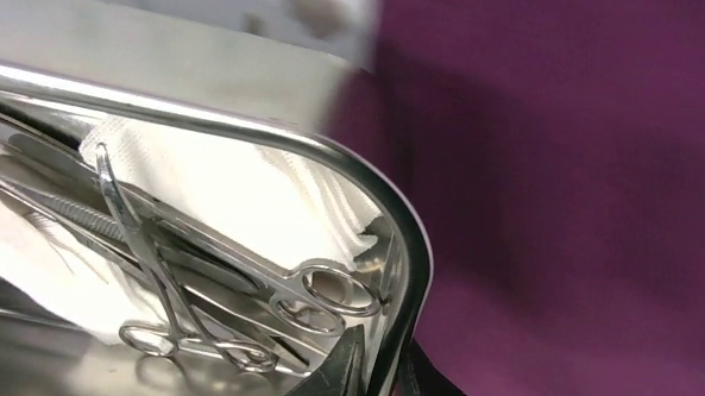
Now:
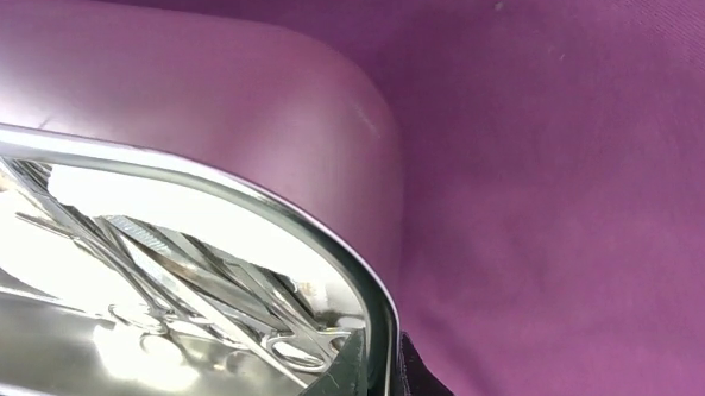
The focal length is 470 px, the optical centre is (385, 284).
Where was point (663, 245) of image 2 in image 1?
out of view
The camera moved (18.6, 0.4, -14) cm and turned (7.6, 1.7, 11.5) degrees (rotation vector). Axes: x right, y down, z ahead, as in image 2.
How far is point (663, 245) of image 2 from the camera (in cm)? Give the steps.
In image 1: out of view, so can't triangulate
Estimated depth ~ 16.9 cm
